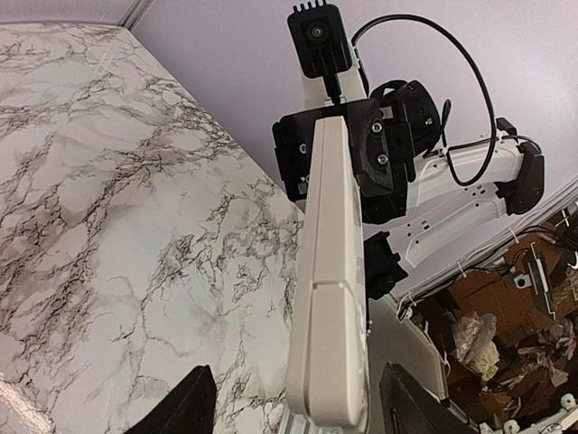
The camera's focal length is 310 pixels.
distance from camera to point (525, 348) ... 89.8in
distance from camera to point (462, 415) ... 25.5in
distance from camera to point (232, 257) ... 16.4in
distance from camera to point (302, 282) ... 3.3in
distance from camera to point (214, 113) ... 25.8in
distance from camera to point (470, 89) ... 21.1in
